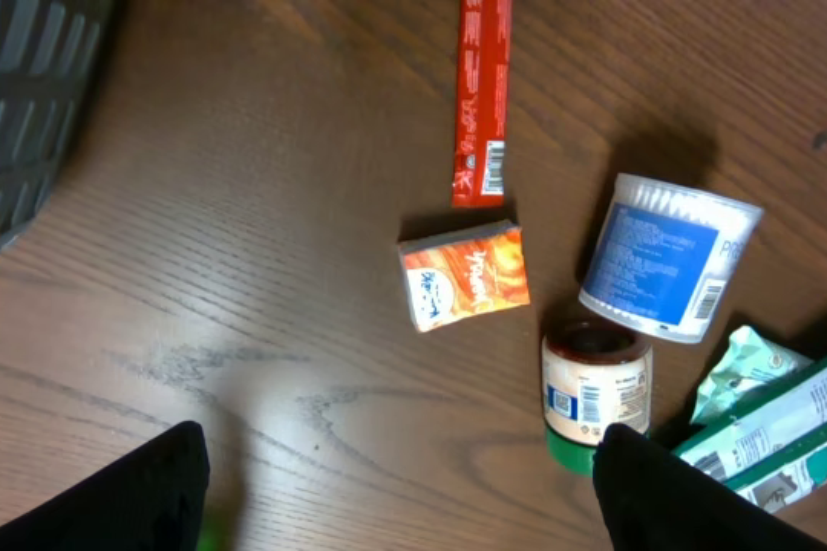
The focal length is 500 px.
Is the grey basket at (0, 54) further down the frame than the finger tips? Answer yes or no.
No

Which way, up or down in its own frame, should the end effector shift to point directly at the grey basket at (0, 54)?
Up

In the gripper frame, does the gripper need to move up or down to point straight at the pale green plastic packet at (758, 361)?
Down

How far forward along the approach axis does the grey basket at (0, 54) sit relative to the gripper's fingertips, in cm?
Approximately 9.7 centimeters

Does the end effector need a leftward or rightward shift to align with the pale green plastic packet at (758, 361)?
Right

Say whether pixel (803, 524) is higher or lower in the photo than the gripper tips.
Lower

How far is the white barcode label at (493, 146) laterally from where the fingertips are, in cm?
Right: 5.8 centimeters

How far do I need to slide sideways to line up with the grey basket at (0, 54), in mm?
Left: 123 millimeters

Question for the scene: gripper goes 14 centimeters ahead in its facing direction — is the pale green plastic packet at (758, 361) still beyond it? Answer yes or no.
Yes

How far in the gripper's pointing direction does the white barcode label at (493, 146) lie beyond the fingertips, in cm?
Approximately 23.1 centimeters

